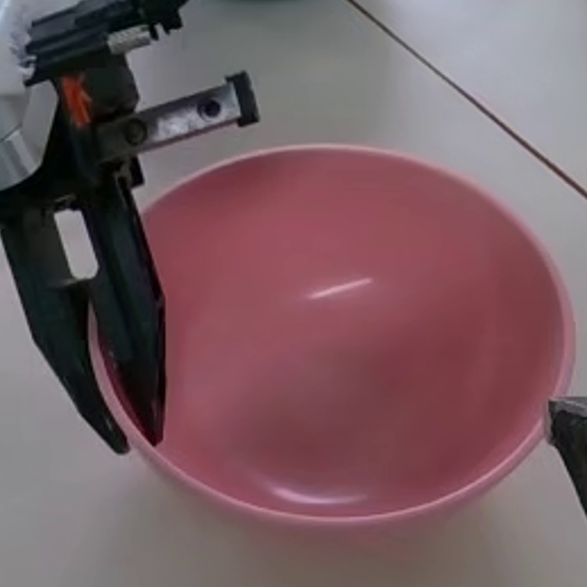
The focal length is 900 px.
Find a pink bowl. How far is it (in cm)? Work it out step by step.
Pixel: (370, 322)
Edges: (271, 517), (410, 160)
Size in the image = sqrt((410 - 271)**2 + (517 - 160)**2) = 383 px
Actual size ~ 11.2 cm
Distance = focal length * actual size / size in the image = 900 * 11.2 / 383 = 26.3 cm
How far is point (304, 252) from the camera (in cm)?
28.3
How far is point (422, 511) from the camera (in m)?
0.21
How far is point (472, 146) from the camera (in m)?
0.34
